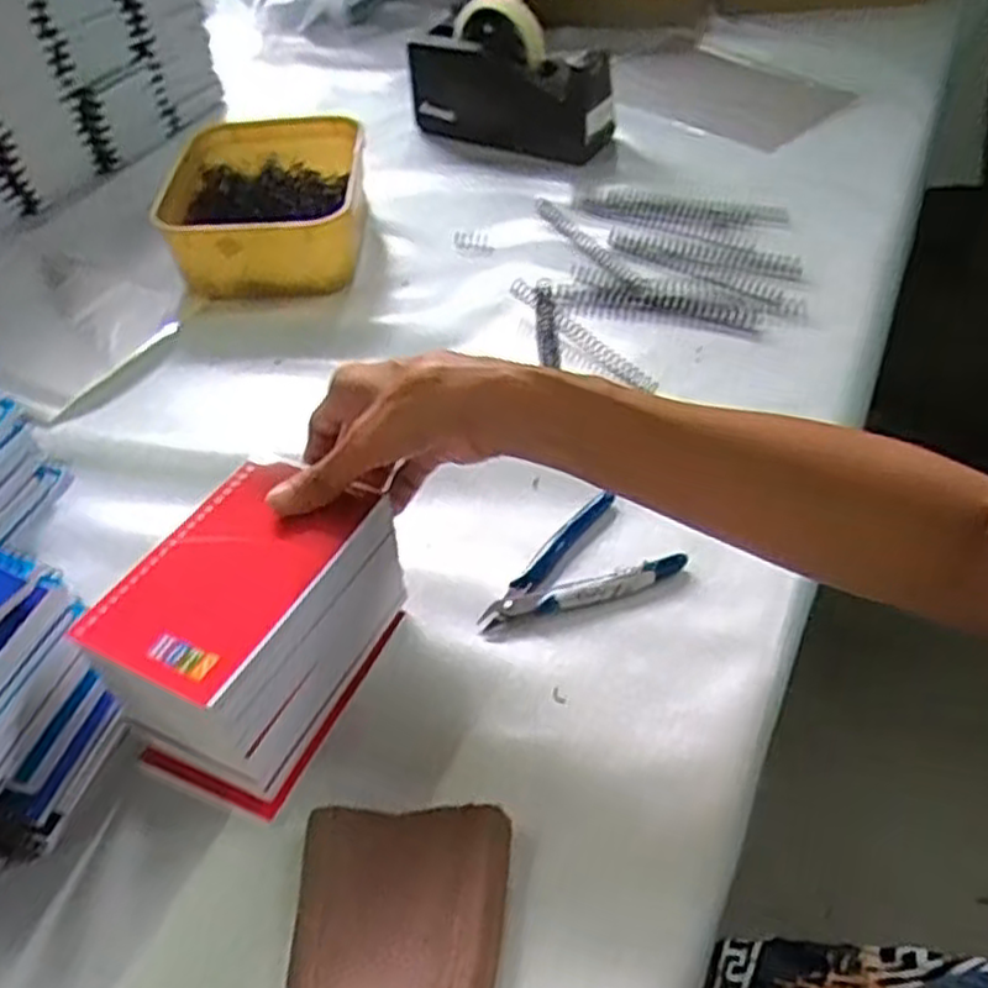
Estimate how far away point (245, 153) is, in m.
0.732
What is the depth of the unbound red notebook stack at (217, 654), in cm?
42.6
